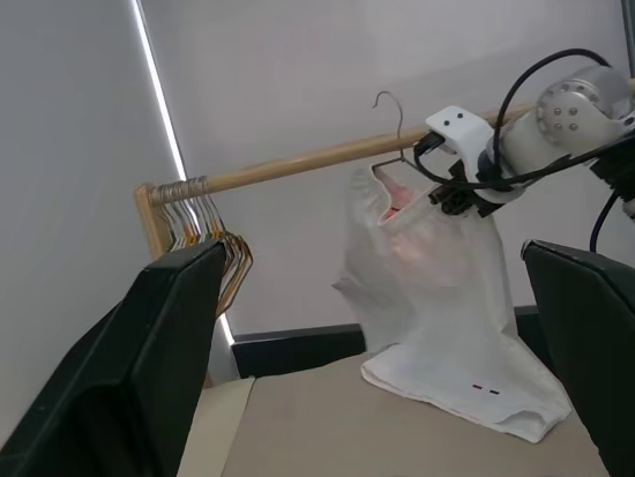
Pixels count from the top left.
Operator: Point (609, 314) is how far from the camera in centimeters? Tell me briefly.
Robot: 7.4 centimeters, roughly.
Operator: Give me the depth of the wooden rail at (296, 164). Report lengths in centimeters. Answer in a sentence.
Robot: The camera is 67.3 centimeters from the wooden rail at (296, 164).
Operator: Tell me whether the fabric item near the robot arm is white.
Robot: Yes, it is white.
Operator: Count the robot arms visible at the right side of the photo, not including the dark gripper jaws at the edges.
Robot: One robot arm
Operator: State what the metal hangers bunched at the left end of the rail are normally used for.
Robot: They are used for hanging up clothes.
